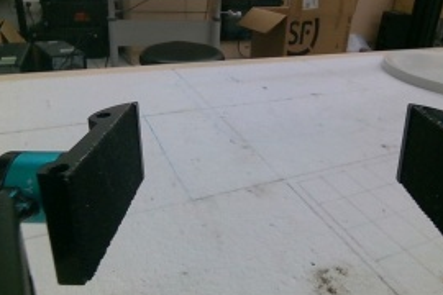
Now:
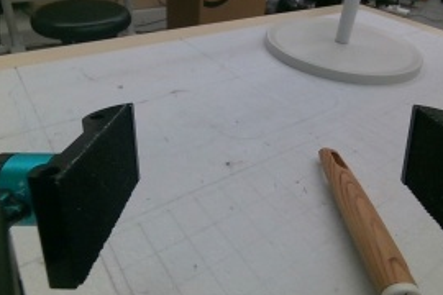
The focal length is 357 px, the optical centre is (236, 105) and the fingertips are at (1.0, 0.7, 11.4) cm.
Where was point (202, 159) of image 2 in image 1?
[359, 141]
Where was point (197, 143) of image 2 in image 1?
[349, 130]
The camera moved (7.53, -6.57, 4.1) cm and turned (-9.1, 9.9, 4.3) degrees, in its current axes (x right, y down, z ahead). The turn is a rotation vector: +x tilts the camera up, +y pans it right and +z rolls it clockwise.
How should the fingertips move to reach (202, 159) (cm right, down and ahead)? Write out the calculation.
Same point in image 1: (359, 141)
Lens distortion: small
With the camera's turn undone = (359, 141) rotated by (9.1, -9.9, -4.3) degrees = (293, 77)
Shift in x = 293 − 202 = 91 px
Pixels from centre = 293 − 236 = 57 px
Depth = (focal length × move right − pixels from centre × move ahead) / shift = (357 × 7.53 − 57 × 4.1) / 91 = (2688.21 − 233.7) / 91 = 2454.51 / 91 = 27.0 cm
Right of the camera = (x − centre x) × depth / focal length = (202 − 236) × 27.0 / 357 = -2.6 cm
Down from the camera = (y − centre y) × depth / focal length = (159 − 105) × 27.0 / 357 = 4.1 cm
Offset = (right, down, depth) − fingertips = (-2.6, 4.1, 27.0) − (1.0, 0.7, 11.4) = (-3.6, 3.4, 15.6) cm
Between the fingers? no
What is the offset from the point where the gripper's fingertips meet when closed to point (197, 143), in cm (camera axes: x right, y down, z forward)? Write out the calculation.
Same point in image 1: (349, 130)
Lens distortion: small
With the camera's turn undone = (349, 130) rotated by (9.1, -9.9, -4.3) degrees = (284, 67)
Shift in x = 284 − 197 = 87 px
Pixels from centre = 284 − 236 = 48 px
Depth = (focal length × move right − pixels from centre × move ahead) / shift = (357 × 7.53 − 48 × 4.1) / 87 = (2688.21 − 196.8) / 87 = 2491.41 / 87 = 28.6 cm
Right of the camera = (x − centre x) × depth / focal length = (197 − 236) × 28.6 / 357 = -3.1 cm
Down from the camera = (y − centre y) × depth / focal length = (143 − 105) × 28.6 / 357 = 3.0 cm
Offset = (right, down, depth) − fingertips = (-3.1, 3.0, 28.6) − (1.0, 0.7, 11.4) = (-4.1, 2.3, 17.2) cm
Between the fingers? no
